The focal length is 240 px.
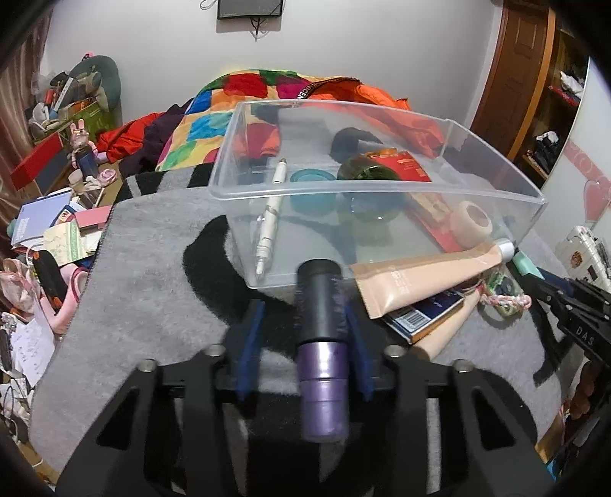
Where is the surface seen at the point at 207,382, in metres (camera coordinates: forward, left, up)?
(0.060, 0.031, -0.043)

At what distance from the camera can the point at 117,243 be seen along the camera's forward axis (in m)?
0.150

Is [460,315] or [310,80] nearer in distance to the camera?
[460,315]

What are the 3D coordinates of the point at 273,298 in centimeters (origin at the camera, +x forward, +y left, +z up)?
(13.3, 1.9, -3.0)

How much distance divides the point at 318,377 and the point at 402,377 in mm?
35

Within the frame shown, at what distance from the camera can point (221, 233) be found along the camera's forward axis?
165 millimetres

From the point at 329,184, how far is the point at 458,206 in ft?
0.252

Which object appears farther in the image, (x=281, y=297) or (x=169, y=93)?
(x=169, y=93)

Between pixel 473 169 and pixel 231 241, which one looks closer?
pixel 231 241

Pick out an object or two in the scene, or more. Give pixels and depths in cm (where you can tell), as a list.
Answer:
- white pen [269,214]: 9.5 cm
- blue book [424,315]: 11.1 cm
- red flat packet [405,163]: 21.2 cm
- teal round tin [313,178]
- dark green round jar [367,172]: 14.0 cm

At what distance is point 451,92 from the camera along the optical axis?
1507 millimetres

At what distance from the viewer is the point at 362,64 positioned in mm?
1319

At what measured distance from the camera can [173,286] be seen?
5.10 inches

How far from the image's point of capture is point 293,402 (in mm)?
93

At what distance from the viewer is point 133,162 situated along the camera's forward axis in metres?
0.601

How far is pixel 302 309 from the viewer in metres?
0.106

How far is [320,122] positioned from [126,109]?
1.859 meters

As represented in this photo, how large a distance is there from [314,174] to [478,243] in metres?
0.147
